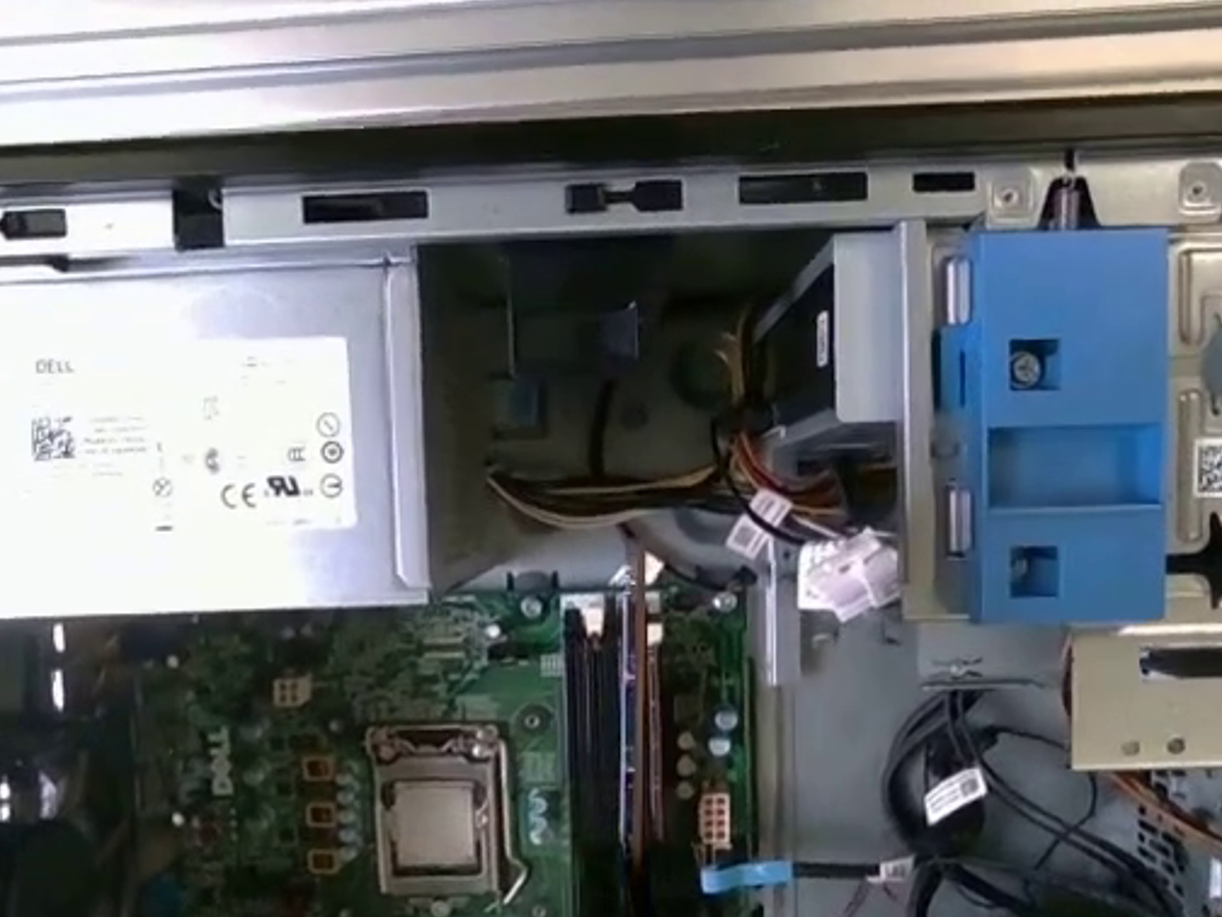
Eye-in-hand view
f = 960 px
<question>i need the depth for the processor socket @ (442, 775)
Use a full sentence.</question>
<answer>The z-distance from the camera to the processor socket @ (442, 775) is 36.2 cm.</answer>
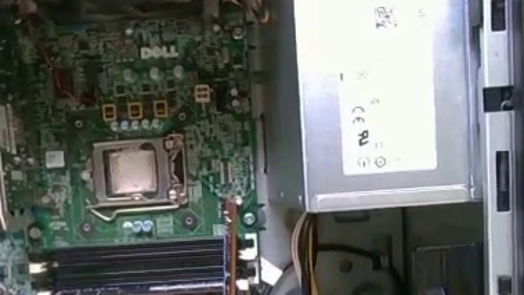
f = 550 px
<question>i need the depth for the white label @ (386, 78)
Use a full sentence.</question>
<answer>The z-distance from the camera to the white label @ (386, 78) is 24.7 cm.</answer>
